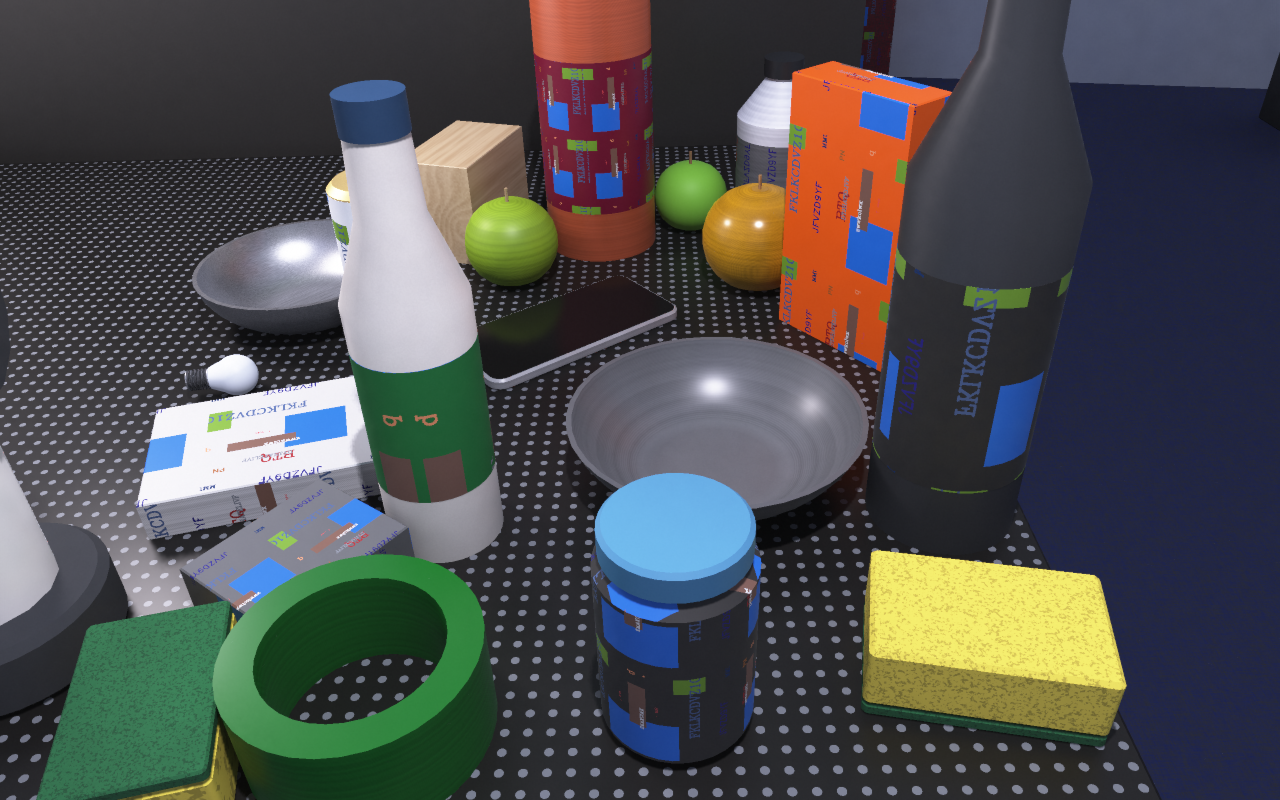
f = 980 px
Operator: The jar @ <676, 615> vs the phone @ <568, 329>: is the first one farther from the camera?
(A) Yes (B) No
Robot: (B)
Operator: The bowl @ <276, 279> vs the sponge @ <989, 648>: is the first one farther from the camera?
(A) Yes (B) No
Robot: (A)
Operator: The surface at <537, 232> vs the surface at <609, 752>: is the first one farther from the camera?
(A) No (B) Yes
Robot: (B)
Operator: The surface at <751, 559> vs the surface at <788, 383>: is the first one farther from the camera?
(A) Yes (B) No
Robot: (B)
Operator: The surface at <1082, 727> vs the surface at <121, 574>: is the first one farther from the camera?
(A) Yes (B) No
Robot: (B)
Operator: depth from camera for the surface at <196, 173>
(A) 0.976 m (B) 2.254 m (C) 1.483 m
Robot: (A)
